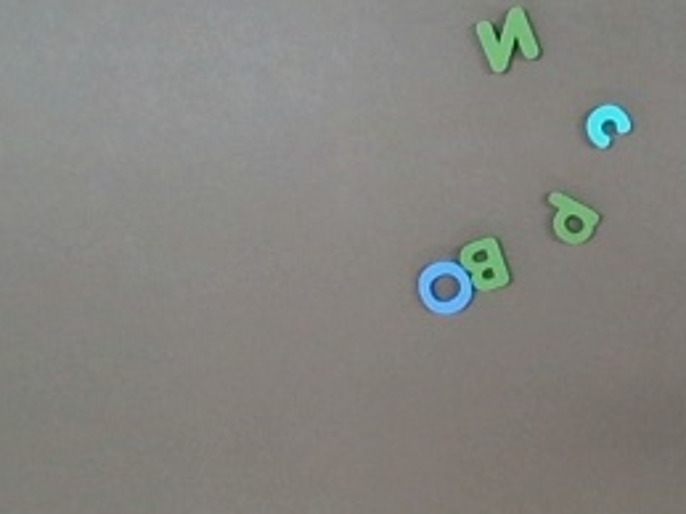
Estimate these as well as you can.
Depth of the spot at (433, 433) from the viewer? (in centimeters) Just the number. 64.6
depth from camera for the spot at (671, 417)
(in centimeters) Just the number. 62.2
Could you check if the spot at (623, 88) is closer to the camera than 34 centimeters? No.
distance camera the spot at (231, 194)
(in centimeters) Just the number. 64.9
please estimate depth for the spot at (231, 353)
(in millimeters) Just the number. 661
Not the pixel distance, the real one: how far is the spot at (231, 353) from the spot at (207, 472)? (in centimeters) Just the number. 8.1
